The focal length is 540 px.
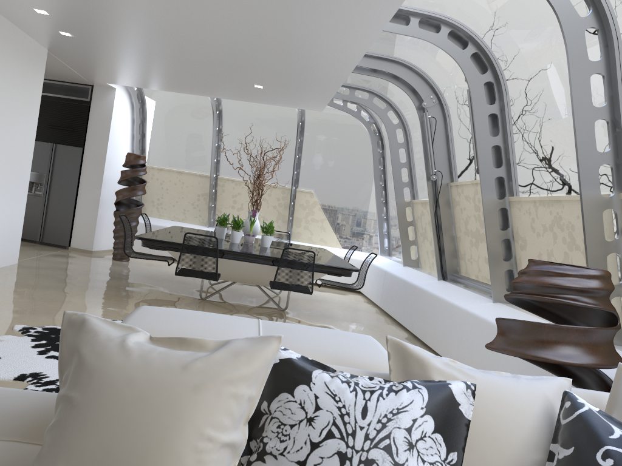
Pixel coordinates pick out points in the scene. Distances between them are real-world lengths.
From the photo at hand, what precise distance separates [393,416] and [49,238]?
9.51 meters

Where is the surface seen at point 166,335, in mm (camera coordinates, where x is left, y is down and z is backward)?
(452, 320, -1682)

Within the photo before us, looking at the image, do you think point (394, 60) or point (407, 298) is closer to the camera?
point (394, 60)

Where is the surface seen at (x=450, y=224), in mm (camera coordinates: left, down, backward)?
(-1695, -107, -6549)

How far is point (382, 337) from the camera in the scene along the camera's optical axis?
6.27 metres

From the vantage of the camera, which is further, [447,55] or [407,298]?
[407,298]

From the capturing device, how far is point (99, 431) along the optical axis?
3.79 feet

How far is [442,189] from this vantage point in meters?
6.52

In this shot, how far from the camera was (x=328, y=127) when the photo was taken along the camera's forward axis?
966 cm

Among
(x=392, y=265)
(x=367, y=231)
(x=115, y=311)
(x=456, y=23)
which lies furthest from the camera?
(x=367, y=231)

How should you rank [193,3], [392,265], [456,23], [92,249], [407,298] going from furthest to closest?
1. [92,249]
2. [392,265]
3. [407,298]
4. [456,23]
5. [193,3]

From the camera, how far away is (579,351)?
103 inches

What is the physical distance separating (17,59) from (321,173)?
522 centimetres

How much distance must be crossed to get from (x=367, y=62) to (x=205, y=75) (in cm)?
226

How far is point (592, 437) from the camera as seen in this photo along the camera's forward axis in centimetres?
128

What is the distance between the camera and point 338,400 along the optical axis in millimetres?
1284

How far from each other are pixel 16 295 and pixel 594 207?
5.27m

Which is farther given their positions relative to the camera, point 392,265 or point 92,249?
point 92,249

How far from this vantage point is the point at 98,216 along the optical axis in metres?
9.39

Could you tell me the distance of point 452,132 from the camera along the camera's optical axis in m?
6.37

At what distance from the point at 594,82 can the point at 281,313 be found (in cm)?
432

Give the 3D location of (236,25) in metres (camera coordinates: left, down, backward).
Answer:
(0.69, -1.92, -4.98)

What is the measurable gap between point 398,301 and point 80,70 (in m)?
5.90
